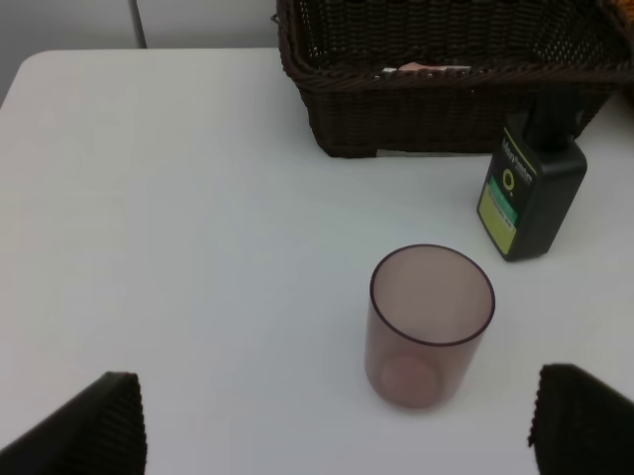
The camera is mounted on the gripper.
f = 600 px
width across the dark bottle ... 2.7 in
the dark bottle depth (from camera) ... 15.9 in
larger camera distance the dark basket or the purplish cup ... the dark basket
